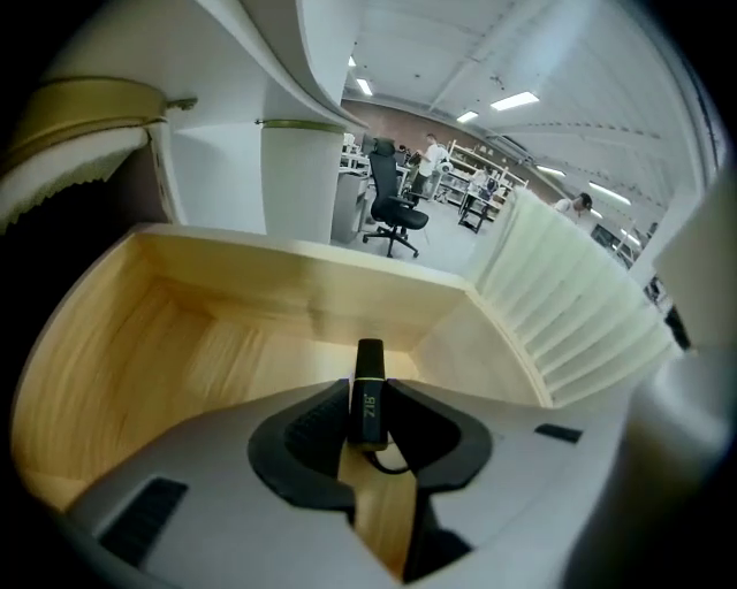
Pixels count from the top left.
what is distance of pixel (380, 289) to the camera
115 millimetres.
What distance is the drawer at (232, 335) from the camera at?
143 millimetres.
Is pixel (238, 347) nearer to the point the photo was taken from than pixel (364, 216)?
Yes.
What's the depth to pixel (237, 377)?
121 millimetres.
